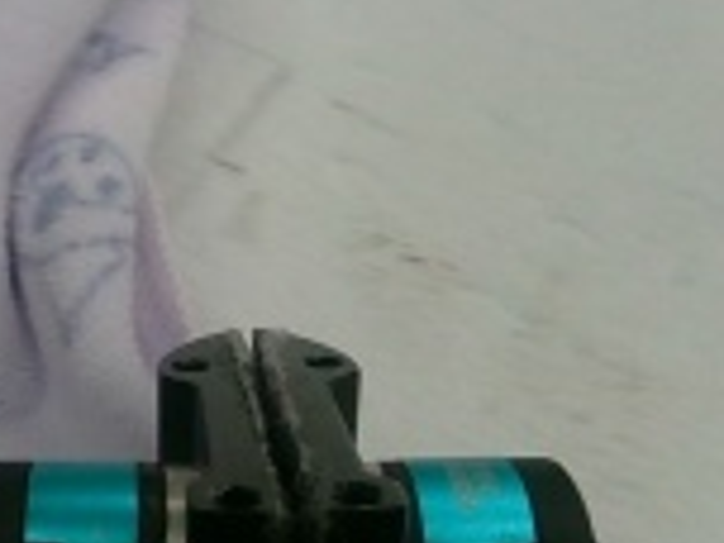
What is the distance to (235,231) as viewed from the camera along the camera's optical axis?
158 mm

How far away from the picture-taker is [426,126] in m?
0.176

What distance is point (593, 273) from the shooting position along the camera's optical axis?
0.164 metres

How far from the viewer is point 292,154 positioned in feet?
0.554

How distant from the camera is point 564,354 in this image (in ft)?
0.507

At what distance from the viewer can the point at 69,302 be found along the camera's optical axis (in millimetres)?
122

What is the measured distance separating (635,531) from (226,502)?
0.078 meters

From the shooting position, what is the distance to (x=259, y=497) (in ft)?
0.257

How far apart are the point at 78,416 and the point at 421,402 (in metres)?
0.050

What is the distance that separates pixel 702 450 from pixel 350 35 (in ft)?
0.290

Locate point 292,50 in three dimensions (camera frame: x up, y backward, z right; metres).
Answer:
(0.037, -0.182, -0.012)

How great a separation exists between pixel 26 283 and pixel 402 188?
2.60 inches

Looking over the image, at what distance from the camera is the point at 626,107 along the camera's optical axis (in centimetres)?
18.5

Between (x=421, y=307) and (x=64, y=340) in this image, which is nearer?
(x=64, y=340)

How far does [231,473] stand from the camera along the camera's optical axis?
0.081 meters

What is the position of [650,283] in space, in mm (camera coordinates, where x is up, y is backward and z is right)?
(-2, -164, 41)

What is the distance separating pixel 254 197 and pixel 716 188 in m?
0.072

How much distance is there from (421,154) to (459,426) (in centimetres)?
4.8

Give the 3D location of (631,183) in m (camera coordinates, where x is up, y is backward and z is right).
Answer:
(0.013, -0.175, 0.040)
